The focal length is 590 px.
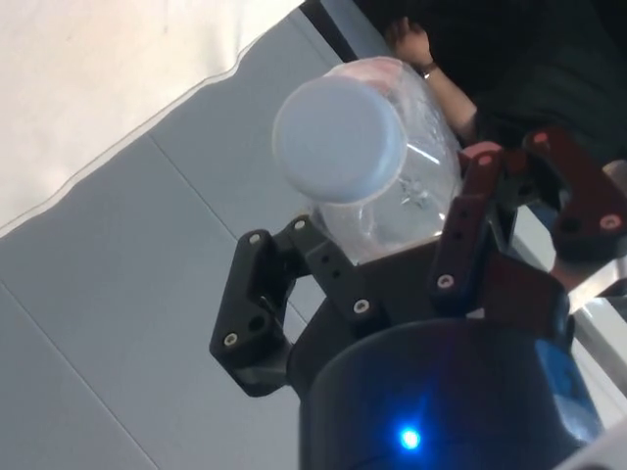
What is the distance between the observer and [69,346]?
1.098 meters

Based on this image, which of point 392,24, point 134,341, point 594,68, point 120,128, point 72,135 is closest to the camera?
point 72,135

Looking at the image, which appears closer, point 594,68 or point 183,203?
point 183,203

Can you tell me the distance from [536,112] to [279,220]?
28.17 inches

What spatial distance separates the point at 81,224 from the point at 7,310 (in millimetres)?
205

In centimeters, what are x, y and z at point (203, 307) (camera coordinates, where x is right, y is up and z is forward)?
(-20.9, -11.6, 110.8)

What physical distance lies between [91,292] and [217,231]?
0.843 feet

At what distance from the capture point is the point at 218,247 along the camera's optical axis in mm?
1125

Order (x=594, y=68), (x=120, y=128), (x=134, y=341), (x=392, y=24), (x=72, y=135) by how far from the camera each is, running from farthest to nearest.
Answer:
1. (x=392, y=24)
2. (x=594, y=68)
3. (x=134, y=341)
4. (x=120, y=128)
5. (x=72, y=135)

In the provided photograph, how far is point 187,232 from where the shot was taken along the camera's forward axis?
1.129 m

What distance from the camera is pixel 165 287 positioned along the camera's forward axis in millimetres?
1114

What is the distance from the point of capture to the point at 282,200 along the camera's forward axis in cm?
113.8

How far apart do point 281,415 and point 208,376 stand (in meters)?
0.151

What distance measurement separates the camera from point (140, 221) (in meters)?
1.131

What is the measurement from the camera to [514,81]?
1.430 meters

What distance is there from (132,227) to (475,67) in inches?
35.52

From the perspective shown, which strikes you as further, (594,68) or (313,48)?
(594,68)

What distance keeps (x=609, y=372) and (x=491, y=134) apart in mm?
648

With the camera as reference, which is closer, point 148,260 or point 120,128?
point 120,128

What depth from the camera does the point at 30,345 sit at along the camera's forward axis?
1.098m

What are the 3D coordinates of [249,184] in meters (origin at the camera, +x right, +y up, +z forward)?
(-0.128, 0.117, 1.142)

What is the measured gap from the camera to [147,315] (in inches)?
43.56

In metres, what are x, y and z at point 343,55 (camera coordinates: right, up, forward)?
(0.056, 0.386, 1.215)
